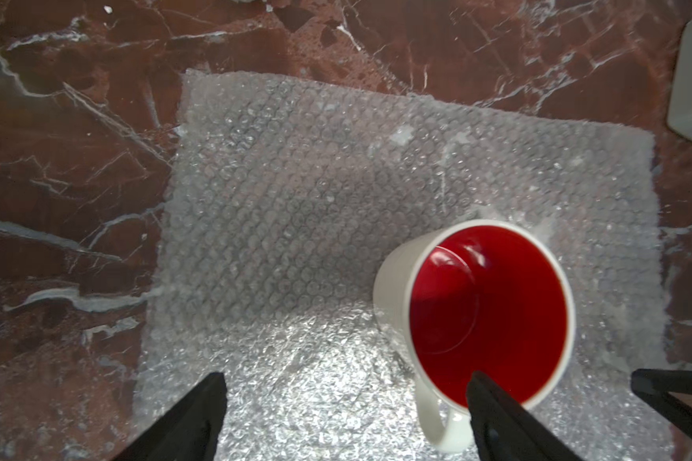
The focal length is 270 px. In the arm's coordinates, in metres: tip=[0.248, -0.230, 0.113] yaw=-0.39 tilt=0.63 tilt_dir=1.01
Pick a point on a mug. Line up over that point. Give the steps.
Mug: pixel (489, 311)
Where the gripper would land: (328, 329)
Error right in the picture ≈ 0.110 m
Error up in the picture ≈ 0.013 m
Picture right, in the arm's axes = (cos(yaw), sin(yaw)) = (cos(-0.39), sin(-0.39)) = (0.925, -0.380)
Picture up, in the arm's axes = (-sin(yaw), cos(yaw)) = (0.380, 0.925)
Move = error right * picture right + error up * picture up = 0.110 * (0.925, -0.380) + 0.013 * (0.380, 0.925) = (0.107, -0.030) m
Target = tip + move = (0.248, -0.230) + (0.107, -0.030) = (0.355, -0.260) m
Distance to move = sqrt(0.107^2 + (-0.030)^2) = 0.111 m
Lined up already (within 0.02 m)? 0.111 >= 0.02, so no
